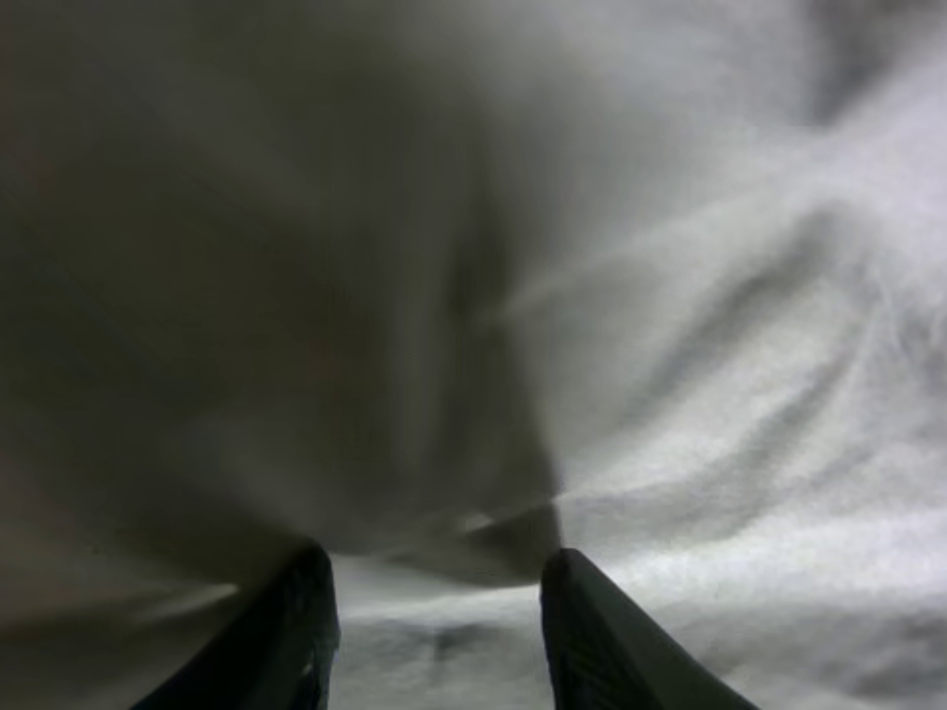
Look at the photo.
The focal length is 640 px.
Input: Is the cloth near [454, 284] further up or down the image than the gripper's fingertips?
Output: In the image, the cloth near [454, 284] appears further up.
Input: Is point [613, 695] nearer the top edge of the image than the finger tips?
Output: No.
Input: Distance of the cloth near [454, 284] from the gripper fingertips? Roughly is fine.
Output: The gap is 4 centimeters.
